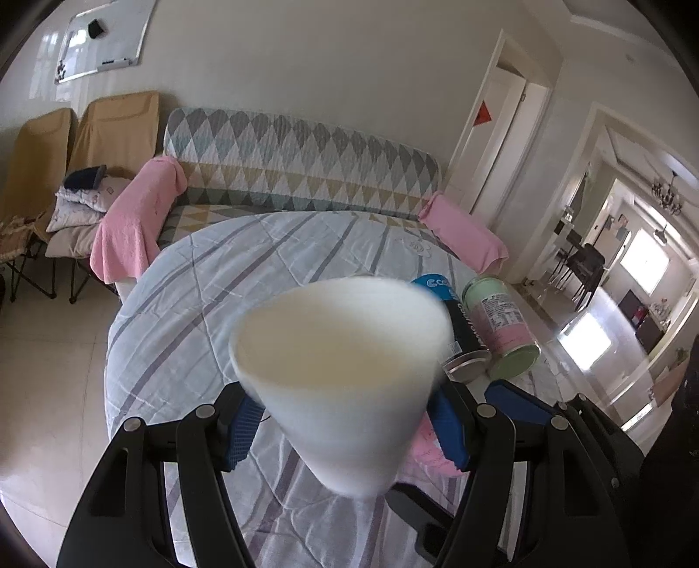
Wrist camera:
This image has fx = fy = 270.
Is the point at <358, 209> nearer the camera than the point at <152, 136> is?
No.
The point at <292, 279> closer than 19 centimeters to the lens?
No.
distance from the point at <551, 238> to the point at <241, 224>?
Straight line: 288.2 centimeters.
I'd like the distance from the camera to the point at <342, 182>.
Close to 132.2 centimeters.
